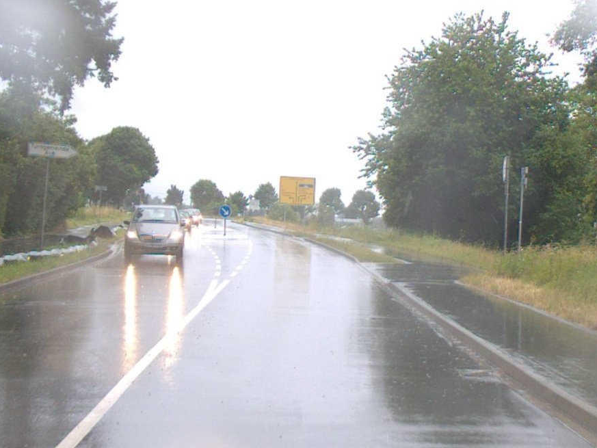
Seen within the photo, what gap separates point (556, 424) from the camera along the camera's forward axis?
8.01 metres

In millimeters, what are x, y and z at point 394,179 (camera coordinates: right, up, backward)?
(5802, 2566, -66582)

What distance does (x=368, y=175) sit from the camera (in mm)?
70669

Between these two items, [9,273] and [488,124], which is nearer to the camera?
[9,273]

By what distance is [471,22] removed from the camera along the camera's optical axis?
224 ft

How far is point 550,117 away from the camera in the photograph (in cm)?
6606

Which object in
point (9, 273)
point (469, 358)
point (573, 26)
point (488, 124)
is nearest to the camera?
point (469, 358)

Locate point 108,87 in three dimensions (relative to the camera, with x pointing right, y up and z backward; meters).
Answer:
(-6.62, 4.53, -38.64)

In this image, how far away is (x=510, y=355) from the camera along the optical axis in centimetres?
1194

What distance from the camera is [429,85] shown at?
223 feet

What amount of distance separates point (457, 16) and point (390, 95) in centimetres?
642

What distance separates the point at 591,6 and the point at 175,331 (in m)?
28.5

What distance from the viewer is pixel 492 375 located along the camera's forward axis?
450 inches

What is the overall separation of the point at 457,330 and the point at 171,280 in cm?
2004

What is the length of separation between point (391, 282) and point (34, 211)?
20879 mm

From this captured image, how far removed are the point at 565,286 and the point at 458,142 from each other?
4297cm

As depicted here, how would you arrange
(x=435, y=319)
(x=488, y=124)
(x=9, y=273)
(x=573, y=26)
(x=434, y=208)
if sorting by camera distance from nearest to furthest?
1. (x=435, y=319)
2. (x=9, y=273)
3. (x=573, y=26)
4. (x=488, y=124)
5. (x=434, y=208)

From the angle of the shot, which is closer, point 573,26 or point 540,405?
point 540,405

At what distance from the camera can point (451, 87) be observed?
6393 centimetres

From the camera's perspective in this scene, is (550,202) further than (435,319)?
Yes

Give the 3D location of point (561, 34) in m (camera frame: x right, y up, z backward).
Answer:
(10.05, 6.90, -41.84)

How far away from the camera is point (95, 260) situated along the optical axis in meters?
30.2

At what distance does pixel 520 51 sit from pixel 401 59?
7460mm
